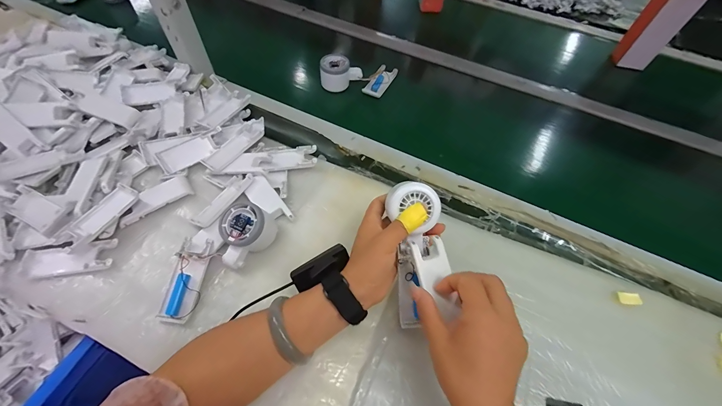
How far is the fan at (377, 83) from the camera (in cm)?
64.5
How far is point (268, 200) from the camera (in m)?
0.454
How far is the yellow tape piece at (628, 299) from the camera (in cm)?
40.8
